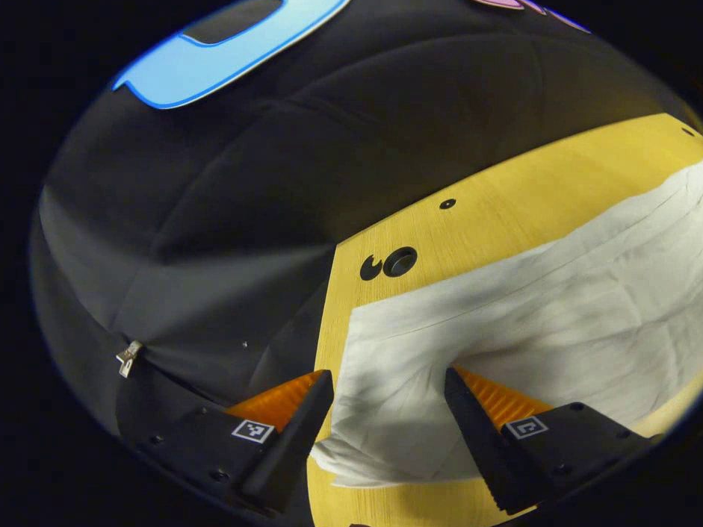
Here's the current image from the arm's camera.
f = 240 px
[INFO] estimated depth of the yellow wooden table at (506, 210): 25 centimetres
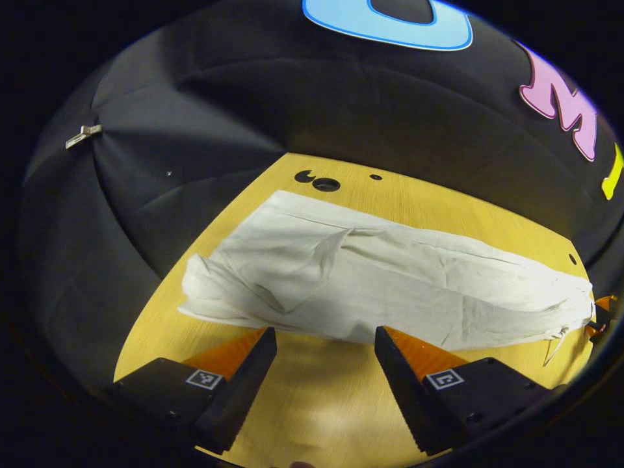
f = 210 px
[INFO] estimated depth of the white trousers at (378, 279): 22 centimetres
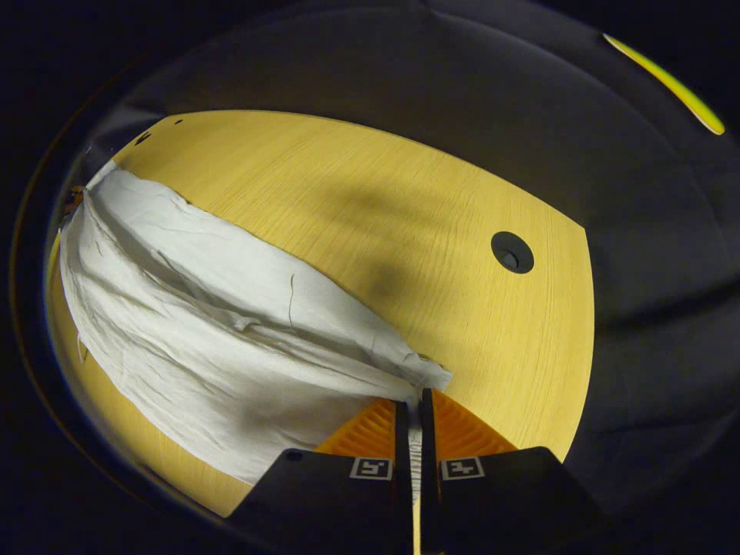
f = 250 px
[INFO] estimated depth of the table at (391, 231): 21 centimetres
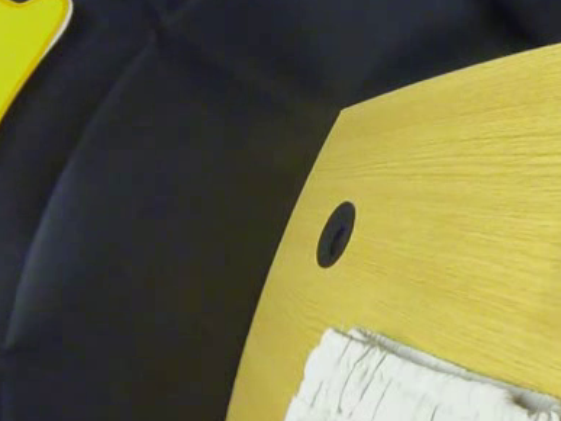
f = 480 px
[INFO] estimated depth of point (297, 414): 23 centimetres
